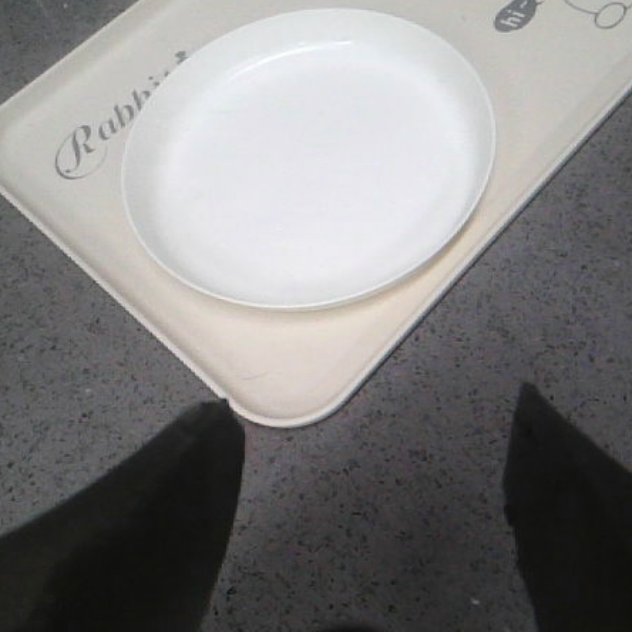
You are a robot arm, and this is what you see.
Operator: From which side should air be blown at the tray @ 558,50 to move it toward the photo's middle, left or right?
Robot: Right
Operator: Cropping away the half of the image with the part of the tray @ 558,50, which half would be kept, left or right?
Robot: Left
